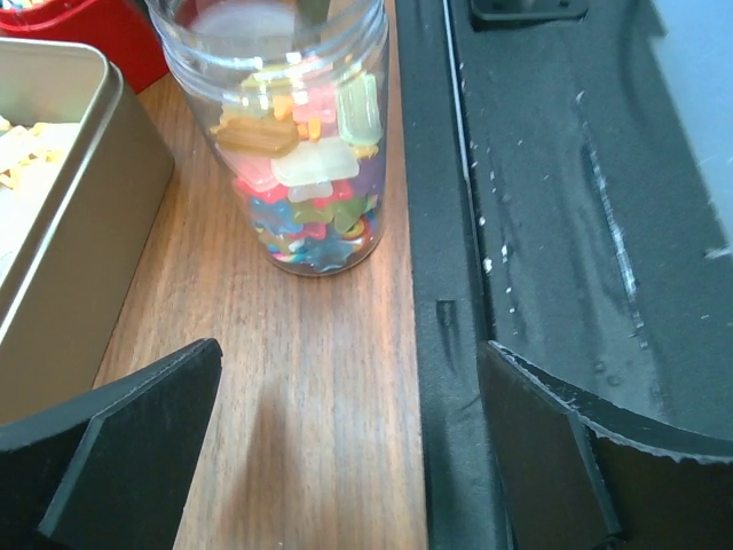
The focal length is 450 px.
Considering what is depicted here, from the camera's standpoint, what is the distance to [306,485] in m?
0.169

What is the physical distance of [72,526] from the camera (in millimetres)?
74

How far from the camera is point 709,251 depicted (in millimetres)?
201

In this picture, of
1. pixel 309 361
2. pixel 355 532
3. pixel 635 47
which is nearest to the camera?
pixel 355 532

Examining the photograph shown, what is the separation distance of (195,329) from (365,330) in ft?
0.247

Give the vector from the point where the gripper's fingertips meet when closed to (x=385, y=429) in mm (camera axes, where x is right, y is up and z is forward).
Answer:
(13, -35, 28)

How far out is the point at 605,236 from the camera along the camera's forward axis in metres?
0.207

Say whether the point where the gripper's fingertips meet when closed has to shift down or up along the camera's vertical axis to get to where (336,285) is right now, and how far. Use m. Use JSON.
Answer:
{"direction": "up", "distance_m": 0.021}

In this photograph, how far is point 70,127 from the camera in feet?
0.761

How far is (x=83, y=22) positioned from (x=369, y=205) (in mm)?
172

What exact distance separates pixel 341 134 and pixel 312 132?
0.034 feet

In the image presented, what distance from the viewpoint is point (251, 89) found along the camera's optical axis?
0.117m

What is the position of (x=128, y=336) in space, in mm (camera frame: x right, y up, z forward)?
(-108, -25, 195)

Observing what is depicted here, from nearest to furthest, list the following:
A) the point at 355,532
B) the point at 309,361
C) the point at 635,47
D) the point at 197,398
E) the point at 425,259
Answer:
the point at 197,398, the point at 355,532, the point at 309,361, the point at 425,259, the point at 635,47

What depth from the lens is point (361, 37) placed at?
0.394 ft

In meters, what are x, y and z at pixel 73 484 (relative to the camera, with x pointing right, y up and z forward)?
(-0.050, -0.034, 0.074)

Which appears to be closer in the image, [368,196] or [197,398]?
[197,398]

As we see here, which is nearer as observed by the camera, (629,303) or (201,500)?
(201,500)

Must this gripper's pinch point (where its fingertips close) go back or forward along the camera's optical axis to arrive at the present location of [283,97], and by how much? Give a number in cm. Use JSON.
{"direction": "back", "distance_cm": 2.8}

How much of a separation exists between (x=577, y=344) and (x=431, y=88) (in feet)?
0.538

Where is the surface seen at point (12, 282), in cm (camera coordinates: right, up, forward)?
(-11.8, -0.1, 14.4)

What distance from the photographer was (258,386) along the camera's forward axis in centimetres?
18.5

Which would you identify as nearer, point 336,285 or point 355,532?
point 355,532

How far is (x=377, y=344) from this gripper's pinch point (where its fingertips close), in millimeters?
45

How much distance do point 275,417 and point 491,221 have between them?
0.132 metres

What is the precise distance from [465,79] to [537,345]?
15.8 centimetres

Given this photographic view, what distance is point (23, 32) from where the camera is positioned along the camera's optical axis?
205 mm
